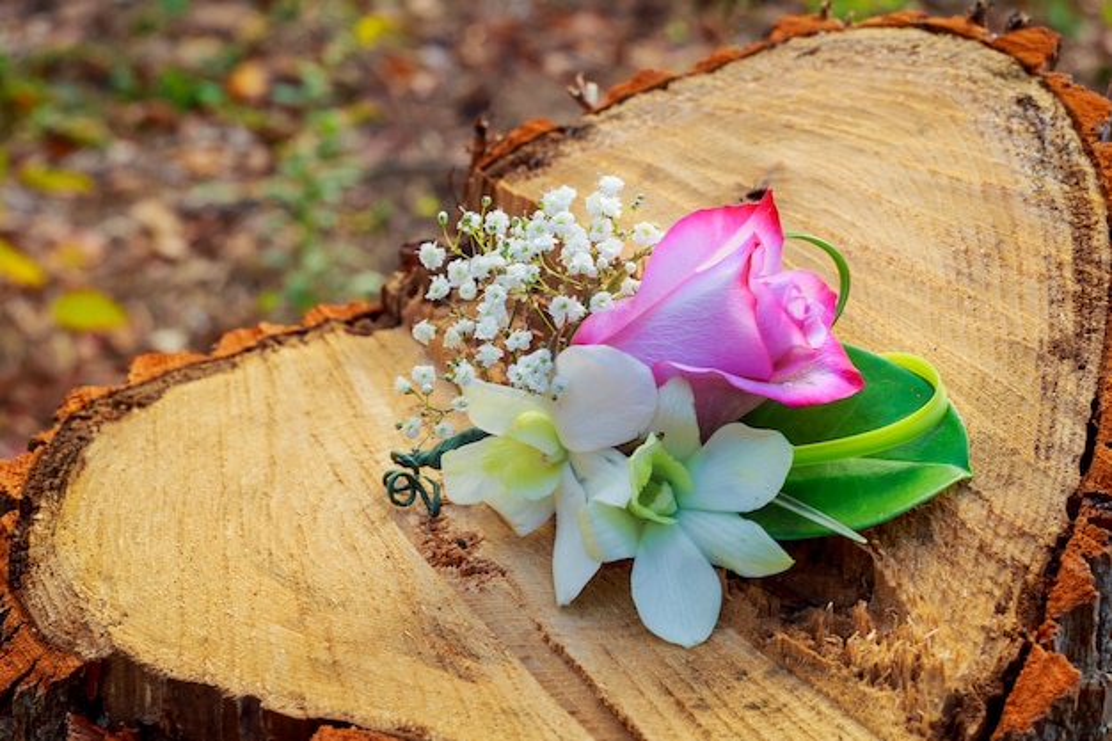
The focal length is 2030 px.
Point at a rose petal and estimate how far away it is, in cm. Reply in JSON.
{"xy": [700, 326], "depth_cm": 42.5}
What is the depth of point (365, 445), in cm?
48.1
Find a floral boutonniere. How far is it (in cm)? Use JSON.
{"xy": [663, 400], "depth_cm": 42.4}
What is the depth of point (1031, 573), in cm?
40.7
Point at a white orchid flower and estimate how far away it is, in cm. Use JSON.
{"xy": [690, 516], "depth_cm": 42.5}
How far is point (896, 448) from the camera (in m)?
0.437
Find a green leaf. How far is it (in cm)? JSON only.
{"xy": [871, 468], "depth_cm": 43.2}
